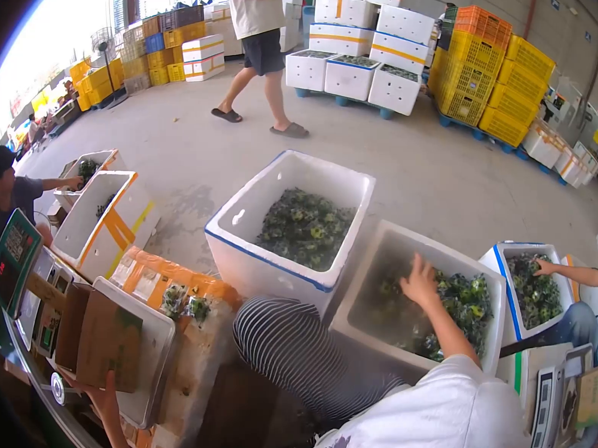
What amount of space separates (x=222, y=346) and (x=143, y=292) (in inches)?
10.18

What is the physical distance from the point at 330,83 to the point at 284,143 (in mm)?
645

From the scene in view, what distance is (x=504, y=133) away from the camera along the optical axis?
4.371 feet

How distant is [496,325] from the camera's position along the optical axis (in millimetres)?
427

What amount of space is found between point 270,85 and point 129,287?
4.032ft

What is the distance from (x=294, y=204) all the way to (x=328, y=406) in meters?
0.708

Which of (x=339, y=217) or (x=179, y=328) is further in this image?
(x=339, y=217)

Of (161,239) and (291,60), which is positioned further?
(291,60)

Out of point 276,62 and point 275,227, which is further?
point 276,62

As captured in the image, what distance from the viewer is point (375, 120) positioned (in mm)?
1615

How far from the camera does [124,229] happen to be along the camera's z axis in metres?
0.754

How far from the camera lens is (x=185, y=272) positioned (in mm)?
572

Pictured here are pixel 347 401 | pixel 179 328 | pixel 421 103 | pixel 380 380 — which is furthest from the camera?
pixel 421 103

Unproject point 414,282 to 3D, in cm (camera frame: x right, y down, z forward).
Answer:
(28.1, 14.5, 51.0)

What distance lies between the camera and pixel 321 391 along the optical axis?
1.266ft

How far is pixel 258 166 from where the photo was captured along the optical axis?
54.90 inches

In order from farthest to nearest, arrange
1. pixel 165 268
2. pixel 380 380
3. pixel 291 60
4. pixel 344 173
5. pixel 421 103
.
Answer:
pixel 421 103
pixel 291 60
pixel 344 173
pixel 165 268
pixel 380 380

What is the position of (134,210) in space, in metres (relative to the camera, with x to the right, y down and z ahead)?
(-0.697, -0.055, 0.805)

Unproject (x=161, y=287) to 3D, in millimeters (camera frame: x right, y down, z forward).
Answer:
(-369, 165, 525)

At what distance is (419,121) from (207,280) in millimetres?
1974

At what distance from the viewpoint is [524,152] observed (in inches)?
57.26

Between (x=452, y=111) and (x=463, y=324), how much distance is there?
1.836 metres

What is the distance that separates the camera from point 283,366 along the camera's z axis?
1.300ft
